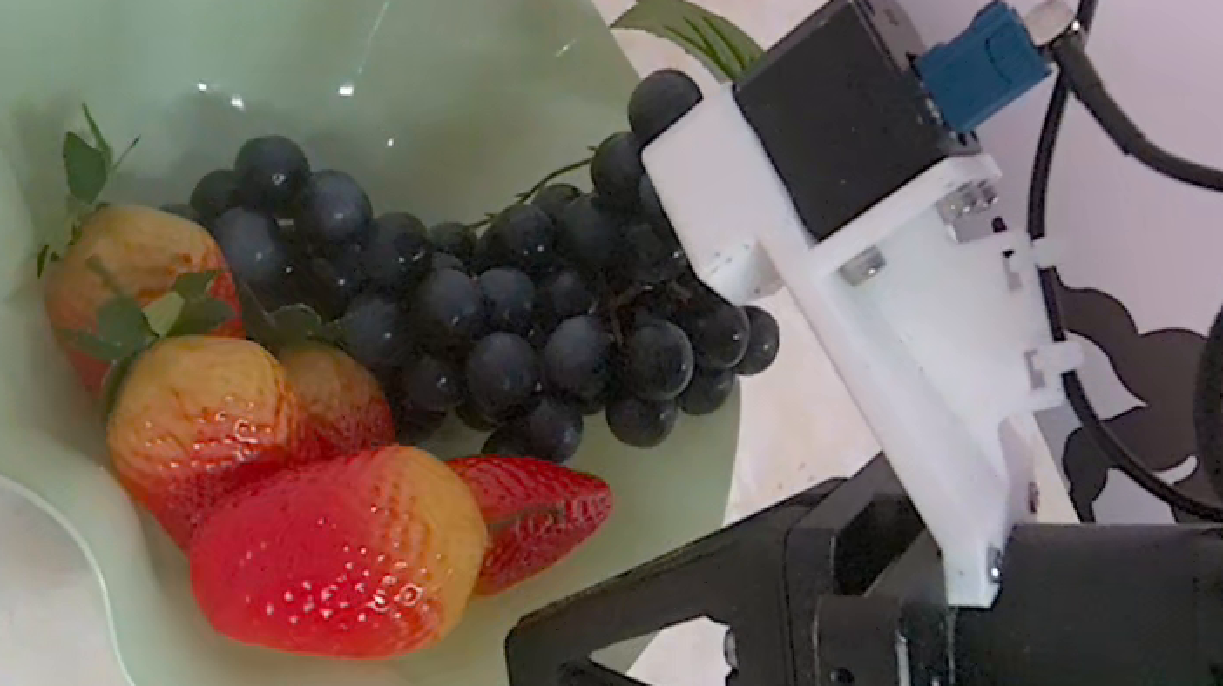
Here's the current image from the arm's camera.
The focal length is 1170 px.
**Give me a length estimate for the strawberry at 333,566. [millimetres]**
62 mm

